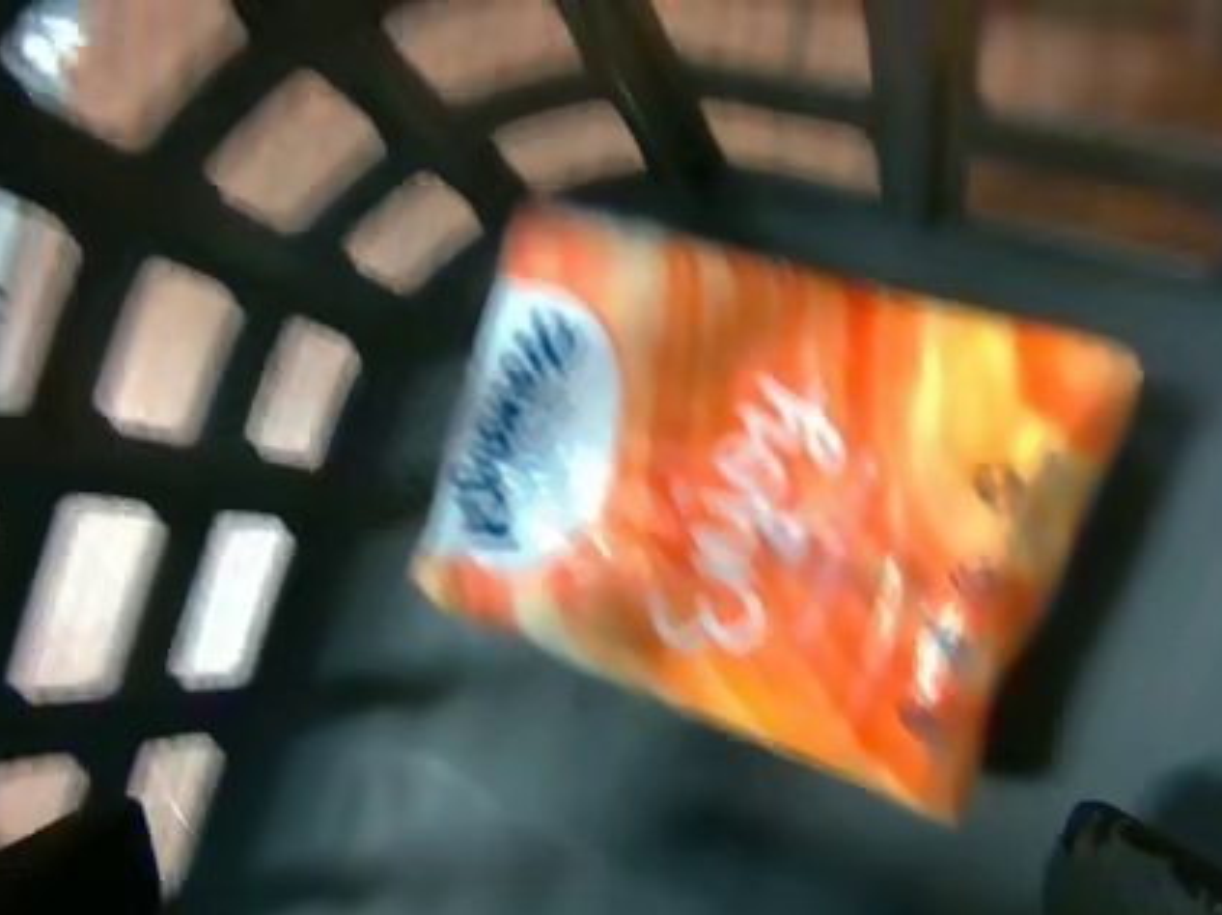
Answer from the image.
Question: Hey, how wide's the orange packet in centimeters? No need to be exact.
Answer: 7

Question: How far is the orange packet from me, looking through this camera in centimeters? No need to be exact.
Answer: 10

